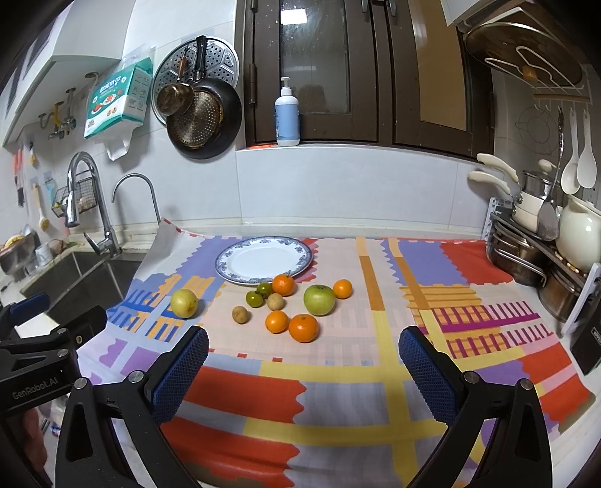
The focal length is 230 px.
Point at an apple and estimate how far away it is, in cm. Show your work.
Location: (320, 298)
Edges: (303, 300), (335, 300)
Size in the image = 335 - 303 = 32 px
Real size ≈ 4.9 cm
Distance from the camera = focal length * real size / size in the image = 230 * 4.9 / 32 = 35.2 cm
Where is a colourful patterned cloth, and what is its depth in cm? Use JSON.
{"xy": [274, 410], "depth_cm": 21.7}
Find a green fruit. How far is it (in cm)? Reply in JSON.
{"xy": [255, 300], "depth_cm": 37.3}
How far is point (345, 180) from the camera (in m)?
0.545
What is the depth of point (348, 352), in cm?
29.3
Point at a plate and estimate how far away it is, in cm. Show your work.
Location: (251, 261)
Edges: (215, 267), (310, 251)
Size in the image = sqrt((310 - 215)^2 + (267 - 251)^2) = 96 px
Real size ≈ 21.7 cm
Distance from the camera = focal length * real size / size in the image = 230 * 21.7 / 96 = 52.0 cm
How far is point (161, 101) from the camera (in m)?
0.377
